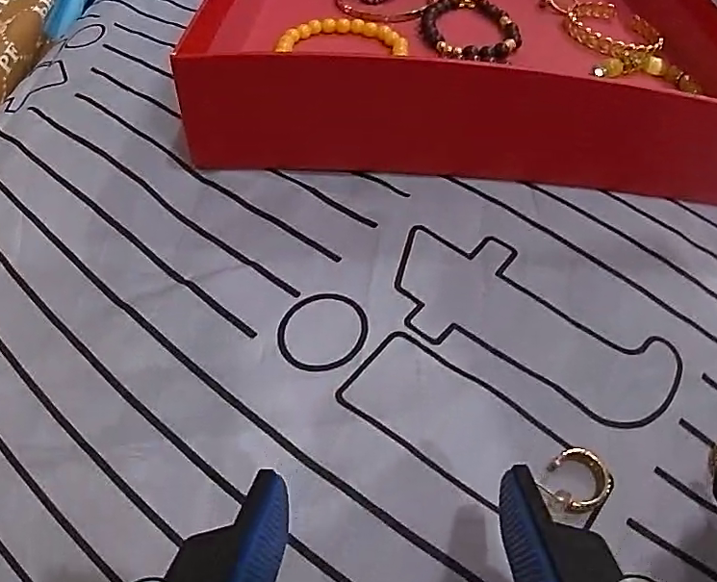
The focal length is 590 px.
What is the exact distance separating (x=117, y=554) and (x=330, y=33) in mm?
247

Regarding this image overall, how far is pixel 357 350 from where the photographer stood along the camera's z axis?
0.540 ft

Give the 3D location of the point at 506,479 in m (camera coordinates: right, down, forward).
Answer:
(0.030, 0.038, 0.114)

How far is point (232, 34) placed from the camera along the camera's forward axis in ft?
0.784

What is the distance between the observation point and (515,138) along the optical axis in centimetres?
19.2

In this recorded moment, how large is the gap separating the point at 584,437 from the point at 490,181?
0.101m

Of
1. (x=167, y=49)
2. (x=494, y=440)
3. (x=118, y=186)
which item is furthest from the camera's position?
(x=167, y=49)

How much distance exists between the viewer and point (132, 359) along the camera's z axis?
160 millimetres

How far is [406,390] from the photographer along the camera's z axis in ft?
0.517

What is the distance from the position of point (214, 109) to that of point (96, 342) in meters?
0.085

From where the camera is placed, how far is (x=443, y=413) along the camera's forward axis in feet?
0.503

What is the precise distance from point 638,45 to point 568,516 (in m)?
0.256

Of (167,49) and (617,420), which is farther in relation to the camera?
(167,49)

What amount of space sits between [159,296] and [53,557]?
8.3cm

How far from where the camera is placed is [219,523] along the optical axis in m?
0.133

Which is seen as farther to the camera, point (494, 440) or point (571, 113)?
point (571, 113)

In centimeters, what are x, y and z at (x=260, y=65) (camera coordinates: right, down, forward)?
(-3.1, -7.0, 17.4)

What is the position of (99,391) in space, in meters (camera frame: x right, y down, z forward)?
(-0.073, 0.027, 0.153)

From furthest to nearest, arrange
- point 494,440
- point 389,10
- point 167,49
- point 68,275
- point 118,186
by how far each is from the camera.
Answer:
point 389,10
point 167,49
point 118,186
point 68,275
point 494,440

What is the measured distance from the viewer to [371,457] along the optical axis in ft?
0.477

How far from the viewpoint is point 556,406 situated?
15.5 centimetres

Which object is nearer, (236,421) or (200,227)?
(236,421)

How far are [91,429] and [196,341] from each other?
0.129 ft
